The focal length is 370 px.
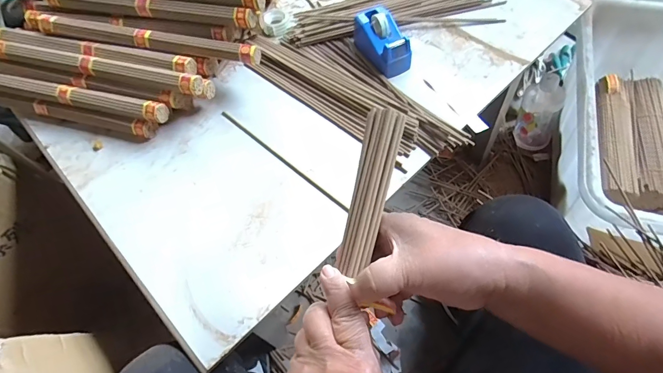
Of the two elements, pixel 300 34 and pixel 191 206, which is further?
pixel 300 34

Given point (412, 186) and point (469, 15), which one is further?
point (412, 186)

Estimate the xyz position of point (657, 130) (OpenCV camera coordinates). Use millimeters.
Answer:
(694, -118, 750)

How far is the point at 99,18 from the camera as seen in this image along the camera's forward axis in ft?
1.823

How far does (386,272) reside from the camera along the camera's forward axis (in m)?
0.234

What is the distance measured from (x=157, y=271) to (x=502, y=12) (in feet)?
2.135

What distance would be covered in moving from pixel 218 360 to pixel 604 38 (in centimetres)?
104.3

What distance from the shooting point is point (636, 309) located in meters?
0.226

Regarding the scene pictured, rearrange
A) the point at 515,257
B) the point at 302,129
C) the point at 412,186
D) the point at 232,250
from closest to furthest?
1. the point at 515,257
2. the point at 232,250
3. the point at 302,129
4. the point at 412,186

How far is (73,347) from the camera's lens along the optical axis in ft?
1.595

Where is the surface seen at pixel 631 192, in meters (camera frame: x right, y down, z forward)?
(0.588, 0.011, 0.690)

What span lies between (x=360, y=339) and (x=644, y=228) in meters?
0.515

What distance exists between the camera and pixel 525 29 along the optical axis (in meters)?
0.588

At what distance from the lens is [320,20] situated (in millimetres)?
601

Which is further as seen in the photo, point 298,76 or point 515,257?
point 298,76

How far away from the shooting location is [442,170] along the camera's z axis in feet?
3.138

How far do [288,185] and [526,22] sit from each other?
47.6 cm

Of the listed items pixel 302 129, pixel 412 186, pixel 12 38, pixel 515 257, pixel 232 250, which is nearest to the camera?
pixel 515 257

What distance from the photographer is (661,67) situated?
2.755 feet

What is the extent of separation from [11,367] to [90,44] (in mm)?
418

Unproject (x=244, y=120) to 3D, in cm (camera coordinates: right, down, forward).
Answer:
(-12.4, -9.4, 53.5)

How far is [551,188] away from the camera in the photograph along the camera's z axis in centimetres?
86.3

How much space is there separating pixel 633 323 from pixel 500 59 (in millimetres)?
441
